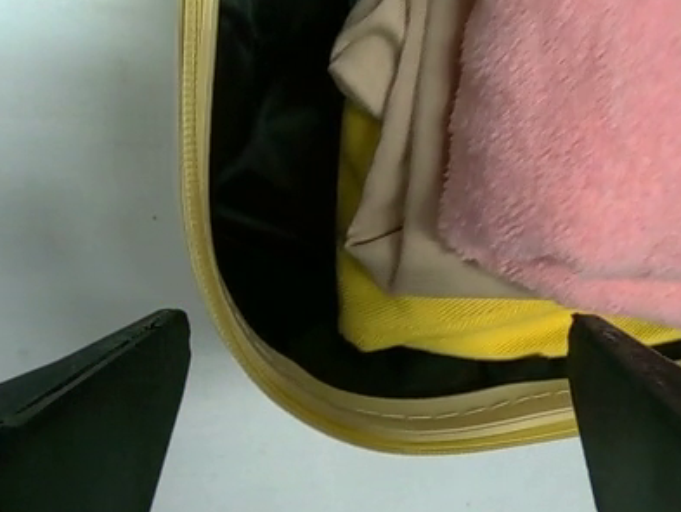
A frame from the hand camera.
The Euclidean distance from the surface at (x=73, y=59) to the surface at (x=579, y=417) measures 20.9cm.
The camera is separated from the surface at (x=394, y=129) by 18.6cm.
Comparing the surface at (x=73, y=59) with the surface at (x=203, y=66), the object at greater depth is the surface at (x=73, y=59).
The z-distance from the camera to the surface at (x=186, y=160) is 15.9cm.
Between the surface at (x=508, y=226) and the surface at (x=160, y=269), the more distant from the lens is the surface at (x=160, y=269).
